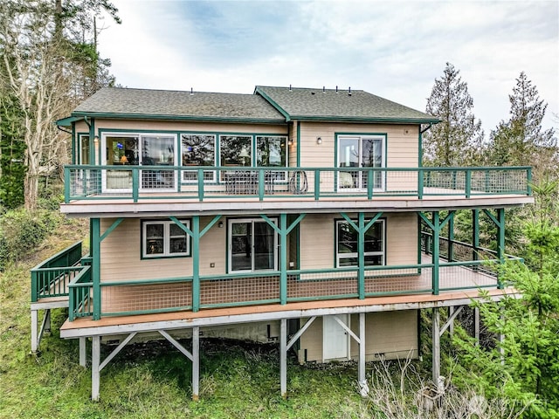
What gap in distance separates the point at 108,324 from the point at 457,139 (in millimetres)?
24962

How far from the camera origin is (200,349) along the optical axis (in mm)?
10617

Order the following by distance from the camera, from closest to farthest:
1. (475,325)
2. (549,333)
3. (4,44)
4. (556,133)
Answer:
(549,333) → (475,325) → (4,44) → (556,133)

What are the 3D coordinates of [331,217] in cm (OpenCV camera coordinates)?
(162, 26, 1081)

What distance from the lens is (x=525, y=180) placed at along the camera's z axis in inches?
412

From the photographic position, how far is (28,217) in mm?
17938

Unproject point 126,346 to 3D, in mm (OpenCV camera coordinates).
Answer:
(-4641, 4165, 10477)

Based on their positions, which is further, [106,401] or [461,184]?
[461,184]

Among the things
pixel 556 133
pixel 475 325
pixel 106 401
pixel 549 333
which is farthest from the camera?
pixel 556 133

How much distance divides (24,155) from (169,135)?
16810mm

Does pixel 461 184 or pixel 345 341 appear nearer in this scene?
pixel 345 341

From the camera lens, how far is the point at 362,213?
9523 mm

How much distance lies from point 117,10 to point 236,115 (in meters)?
18.7

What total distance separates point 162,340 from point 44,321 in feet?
11.1

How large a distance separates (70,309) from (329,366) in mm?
7353

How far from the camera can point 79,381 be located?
862 centimetres

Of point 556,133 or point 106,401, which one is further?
point 556,133

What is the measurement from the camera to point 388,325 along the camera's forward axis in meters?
11.1

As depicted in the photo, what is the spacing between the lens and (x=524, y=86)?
23.9 metres

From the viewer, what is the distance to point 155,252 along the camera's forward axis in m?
10.1

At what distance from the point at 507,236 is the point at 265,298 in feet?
42.6

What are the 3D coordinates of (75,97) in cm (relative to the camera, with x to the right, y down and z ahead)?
(-1372, -755, 2328)

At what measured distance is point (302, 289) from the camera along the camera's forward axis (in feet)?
32.9
